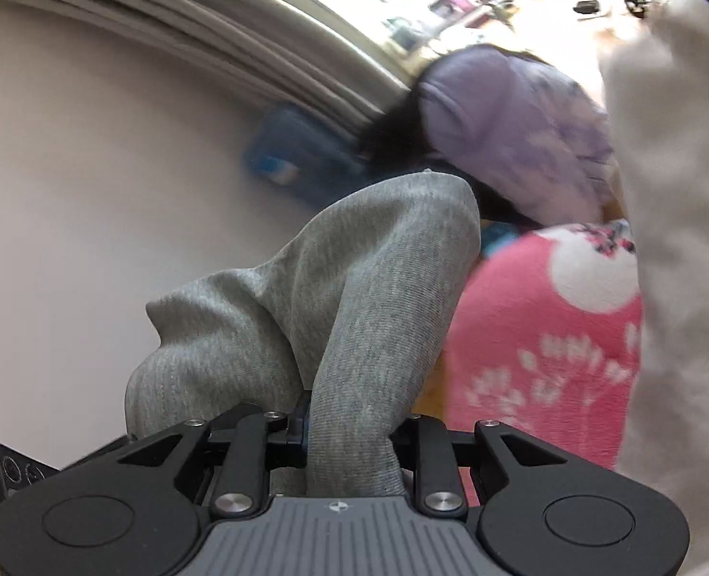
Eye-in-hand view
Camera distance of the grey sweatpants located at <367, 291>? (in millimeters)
about 101mm
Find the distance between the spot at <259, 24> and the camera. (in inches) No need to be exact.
about 32in
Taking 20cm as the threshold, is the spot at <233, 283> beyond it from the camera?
no
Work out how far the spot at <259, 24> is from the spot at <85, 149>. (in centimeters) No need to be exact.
about 60cm
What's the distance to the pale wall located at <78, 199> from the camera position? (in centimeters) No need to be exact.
about 68cm
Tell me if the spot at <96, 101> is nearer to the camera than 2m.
yes
